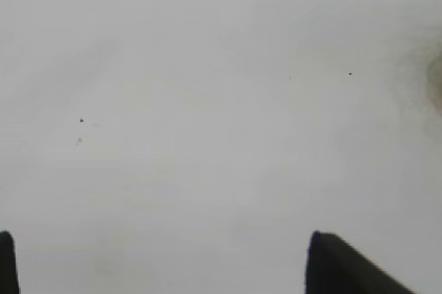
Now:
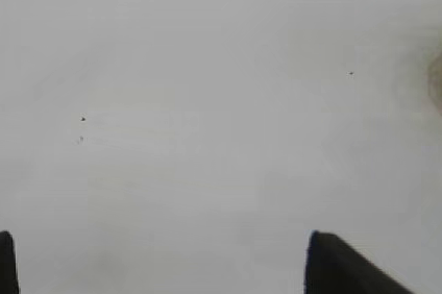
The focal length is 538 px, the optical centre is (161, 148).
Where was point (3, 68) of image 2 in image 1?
[2, 69]
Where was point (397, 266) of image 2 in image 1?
[397, 267]
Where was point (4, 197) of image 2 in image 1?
[3, 198]
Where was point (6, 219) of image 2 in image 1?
[5, 220]
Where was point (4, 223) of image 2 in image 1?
[3, 223]
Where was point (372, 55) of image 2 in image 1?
[371, 56]
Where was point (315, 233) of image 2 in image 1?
[316, 233]
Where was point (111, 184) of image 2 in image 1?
[109, 185]
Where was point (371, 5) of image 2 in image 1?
[370, 6]
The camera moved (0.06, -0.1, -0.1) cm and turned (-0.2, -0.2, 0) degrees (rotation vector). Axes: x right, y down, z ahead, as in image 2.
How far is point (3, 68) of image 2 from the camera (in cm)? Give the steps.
Match in image 1: (2, 69)
Lens distortion: small
Without the rotation = (2, 69) rotated by (0.2, 0.2, 0) degrees = (4, 67)
Parallax in x = 4 - 3 = 1 px, too small to triangulate
Estimated depth ≈ 47.4 cm
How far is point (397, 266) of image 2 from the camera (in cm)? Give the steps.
Match in image 1: (397, 267)
Lens distortion: small
Without the rotation = (397, 267) rotated by (0.2, 0.2, 0) degrees = (399, 265)
Parallax in x = 399 - 397 = 2 px, too small to triangulate
Estimated depth ≈ 35.8 cm
